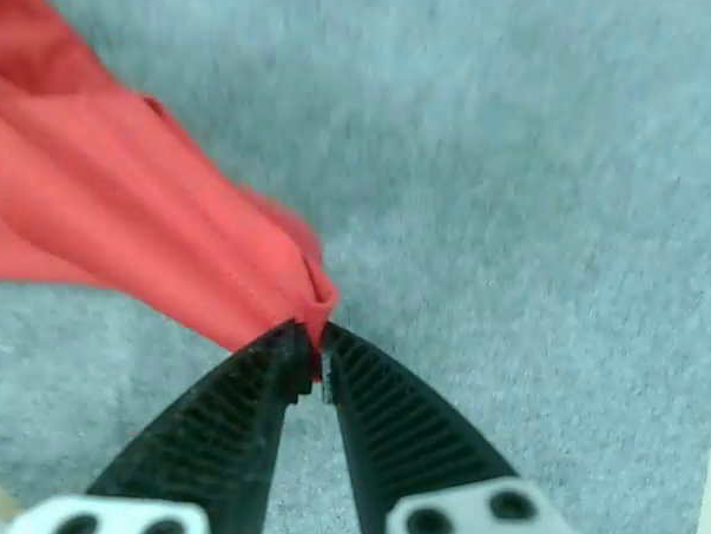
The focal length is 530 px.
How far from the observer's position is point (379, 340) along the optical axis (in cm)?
28.9

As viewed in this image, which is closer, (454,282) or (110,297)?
(110,297)

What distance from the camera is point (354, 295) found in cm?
28.2

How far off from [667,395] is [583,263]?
0.12m

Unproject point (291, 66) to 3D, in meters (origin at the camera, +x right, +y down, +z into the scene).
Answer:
(-0.030, -0.096, 0.255)

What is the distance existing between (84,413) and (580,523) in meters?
0.31

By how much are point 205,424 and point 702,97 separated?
13.80 inches

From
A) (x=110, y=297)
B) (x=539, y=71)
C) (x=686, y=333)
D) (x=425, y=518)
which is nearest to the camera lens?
(x=425, y=518)

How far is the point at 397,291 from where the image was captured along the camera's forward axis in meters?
0.29

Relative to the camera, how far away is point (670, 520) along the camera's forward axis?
0.37 metres

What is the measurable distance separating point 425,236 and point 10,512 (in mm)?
242

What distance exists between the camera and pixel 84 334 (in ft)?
0.81

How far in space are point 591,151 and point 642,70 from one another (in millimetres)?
55

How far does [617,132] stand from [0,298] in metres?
0.33

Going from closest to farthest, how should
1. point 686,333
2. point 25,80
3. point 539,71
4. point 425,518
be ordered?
point 425,518, point 25,80, point 539,71, point 686,333

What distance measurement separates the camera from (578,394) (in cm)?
33.3

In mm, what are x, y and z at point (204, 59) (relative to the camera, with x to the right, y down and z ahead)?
(-69, -95, 243)

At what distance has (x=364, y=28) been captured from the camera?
0.858 ft

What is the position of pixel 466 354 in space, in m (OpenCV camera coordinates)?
(0.063, 0.050, 0.306)

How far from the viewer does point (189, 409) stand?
10.0cm

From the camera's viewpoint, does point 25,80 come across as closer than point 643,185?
Yes

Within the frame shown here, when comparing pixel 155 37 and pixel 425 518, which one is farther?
pixel 155 37

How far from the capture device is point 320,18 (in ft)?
0.84
